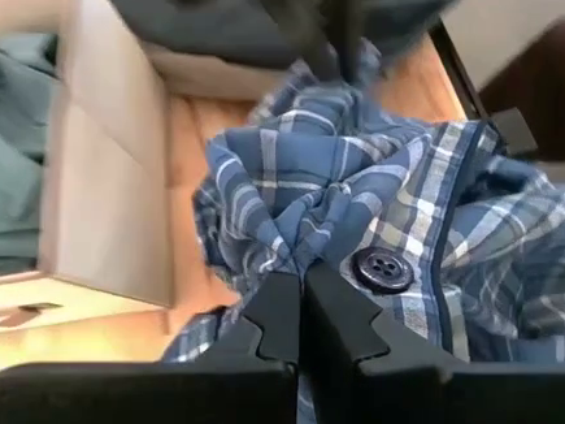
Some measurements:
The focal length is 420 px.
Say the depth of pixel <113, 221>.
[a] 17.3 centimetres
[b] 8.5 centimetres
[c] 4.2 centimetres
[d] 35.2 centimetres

[d] 35.2 centimetres

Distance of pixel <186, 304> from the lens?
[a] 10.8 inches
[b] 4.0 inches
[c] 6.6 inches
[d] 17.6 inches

[d] 17.6 inches

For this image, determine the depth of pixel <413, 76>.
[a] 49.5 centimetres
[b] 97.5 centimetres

[a] 49.5 centimetres

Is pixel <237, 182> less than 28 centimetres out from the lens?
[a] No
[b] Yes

[b] Yes

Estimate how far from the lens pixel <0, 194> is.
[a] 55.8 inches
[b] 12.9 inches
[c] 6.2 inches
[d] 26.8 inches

[b] 12.9 inches

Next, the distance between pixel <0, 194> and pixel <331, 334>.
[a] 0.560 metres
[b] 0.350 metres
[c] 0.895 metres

[b] 0.350 metres

